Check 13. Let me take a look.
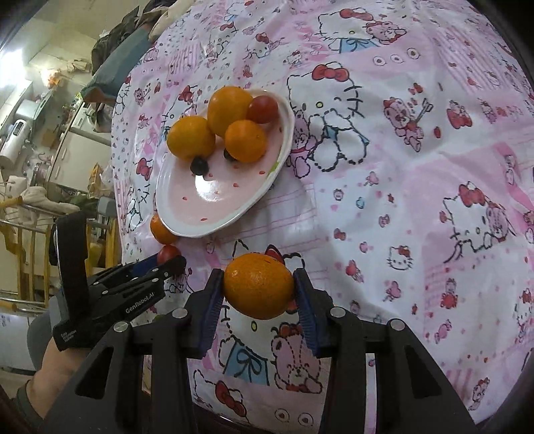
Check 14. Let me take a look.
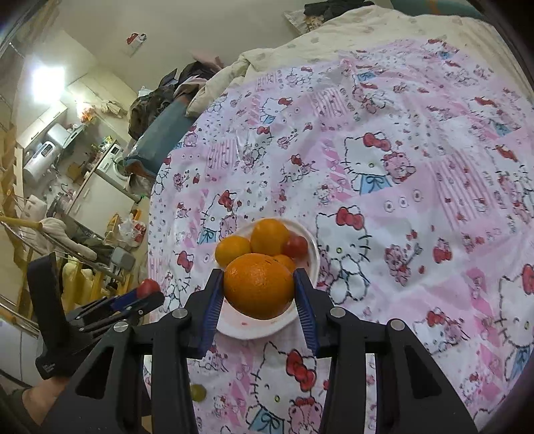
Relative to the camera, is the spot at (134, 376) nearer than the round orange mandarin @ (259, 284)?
Yes.
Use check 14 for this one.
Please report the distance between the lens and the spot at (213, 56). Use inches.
39.6 inches.
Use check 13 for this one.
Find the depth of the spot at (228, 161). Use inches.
9.3 inches.
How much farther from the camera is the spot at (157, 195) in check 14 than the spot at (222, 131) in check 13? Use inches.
12.4 inches.
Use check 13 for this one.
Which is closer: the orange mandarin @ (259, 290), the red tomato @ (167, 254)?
The orange mandarin.
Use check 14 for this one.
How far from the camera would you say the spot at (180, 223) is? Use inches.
18.6 inches.
